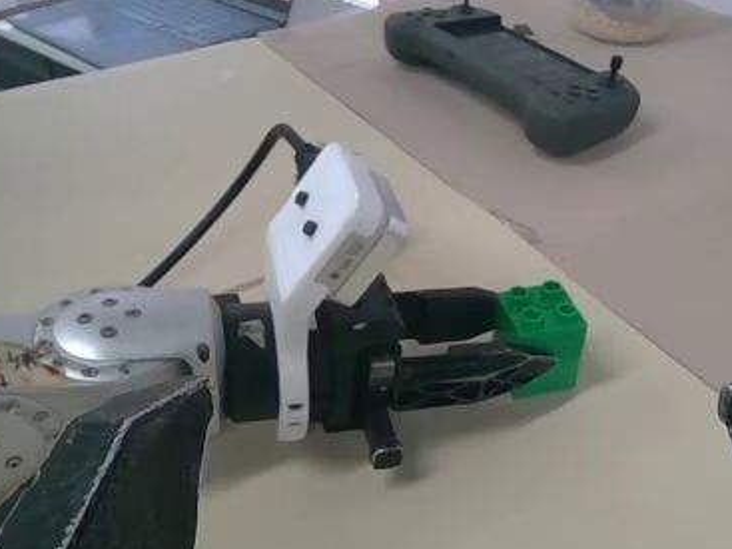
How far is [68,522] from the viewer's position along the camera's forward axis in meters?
0.065

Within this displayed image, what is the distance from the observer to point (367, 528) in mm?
292

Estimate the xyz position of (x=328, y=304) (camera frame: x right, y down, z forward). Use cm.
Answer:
(-1.3, 1.1, 28.8)

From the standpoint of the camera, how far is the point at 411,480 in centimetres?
31.0

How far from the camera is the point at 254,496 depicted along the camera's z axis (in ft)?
1.001

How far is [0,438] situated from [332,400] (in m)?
0.114

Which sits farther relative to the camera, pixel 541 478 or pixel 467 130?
pixel 467 130

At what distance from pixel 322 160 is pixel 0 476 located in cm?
14.9

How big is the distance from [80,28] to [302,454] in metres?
0.921

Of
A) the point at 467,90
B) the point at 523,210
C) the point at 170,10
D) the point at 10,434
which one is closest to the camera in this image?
the point at 10,434

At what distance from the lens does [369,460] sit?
0.299m

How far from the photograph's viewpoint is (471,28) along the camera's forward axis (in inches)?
24.65

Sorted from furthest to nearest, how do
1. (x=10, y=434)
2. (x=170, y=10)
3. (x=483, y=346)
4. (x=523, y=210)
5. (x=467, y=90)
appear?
(x=170, y=10) > (x=467, y=90) > (x=523, y=210) > (x=483, y=346) > (x=10, y=434)

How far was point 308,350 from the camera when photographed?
289 mm

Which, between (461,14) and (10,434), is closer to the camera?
(10,434)

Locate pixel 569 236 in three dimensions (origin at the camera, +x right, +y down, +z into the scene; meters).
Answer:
(0.116, -0.021, 0.443)

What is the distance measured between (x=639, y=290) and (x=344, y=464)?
0.614 ft

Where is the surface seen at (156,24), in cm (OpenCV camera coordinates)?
(-27.7, -33.0, 108.0)

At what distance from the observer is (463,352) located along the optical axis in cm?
31.4

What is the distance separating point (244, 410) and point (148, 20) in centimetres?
92.0

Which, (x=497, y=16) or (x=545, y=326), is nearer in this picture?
(x=545, y=326)

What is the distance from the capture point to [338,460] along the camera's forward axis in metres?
0.318

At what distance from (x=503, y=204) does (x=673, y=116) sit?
18.5cm
